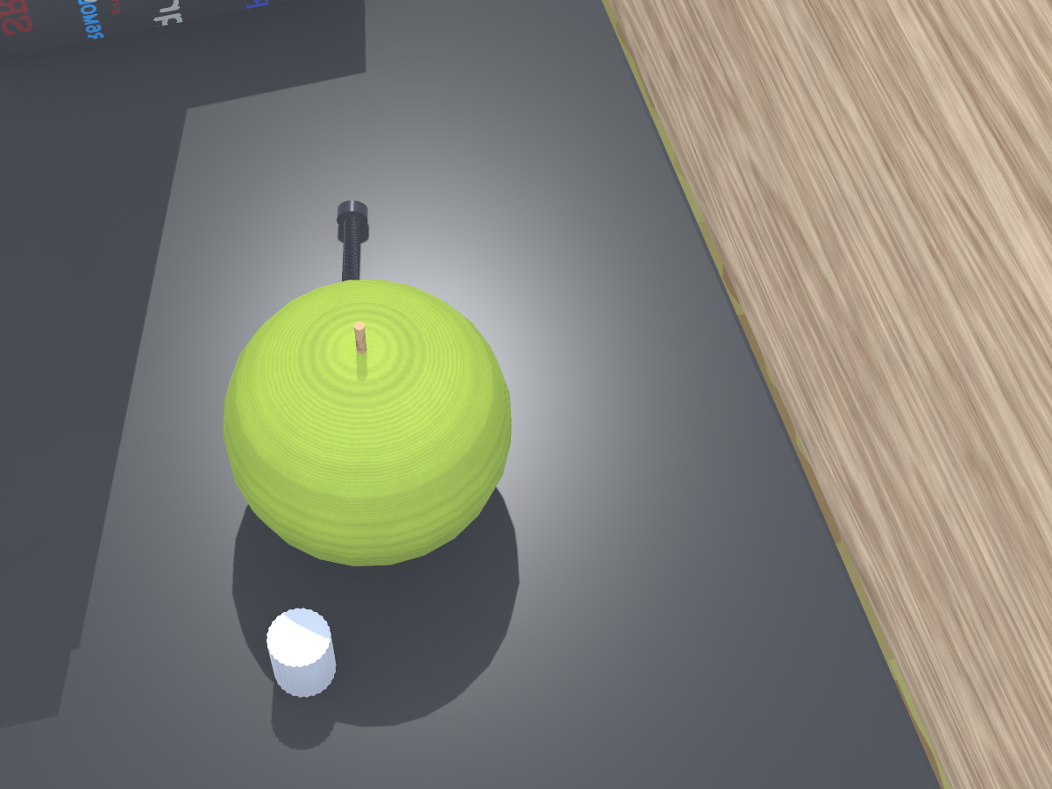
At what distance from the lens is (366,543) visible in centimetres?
41.4

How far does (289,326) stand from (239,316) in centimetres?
8.3

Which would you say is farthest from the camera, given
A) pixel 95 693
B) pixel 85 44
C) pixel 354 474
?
pixel 85 44

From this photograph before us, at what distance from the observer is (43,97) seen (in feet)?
1.765

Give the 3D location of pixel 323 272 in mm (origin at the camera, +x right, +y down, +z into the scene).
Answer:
(-61, -37, 505)

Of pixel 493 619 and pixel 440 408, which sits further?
pixel 493 619

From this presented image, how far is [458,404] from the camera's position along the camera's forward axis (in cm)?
41.0

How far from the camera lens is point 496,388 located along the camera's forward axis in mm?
424

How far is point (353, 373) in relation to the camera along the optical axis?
40.4 cm

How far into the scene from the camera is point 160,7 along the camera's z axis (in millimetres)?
548

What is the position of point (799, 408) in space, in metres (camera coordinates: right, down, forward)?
(0.256, 0.014, 1.557)

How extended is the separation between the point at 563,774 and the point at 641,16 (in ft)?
4.725

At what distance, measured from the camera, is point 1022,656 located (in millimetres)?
1206

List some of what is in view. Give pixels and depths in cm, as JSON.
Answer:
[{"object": "cap", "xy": [302, 652], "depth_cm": 41.7}]

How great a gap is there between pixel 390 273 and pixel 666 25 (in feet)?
4.091

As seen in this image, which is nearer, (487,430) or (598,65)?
(487,430)

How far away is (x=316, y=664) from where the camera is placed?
418 millimetres

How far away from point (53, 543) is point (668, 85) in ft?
4.449
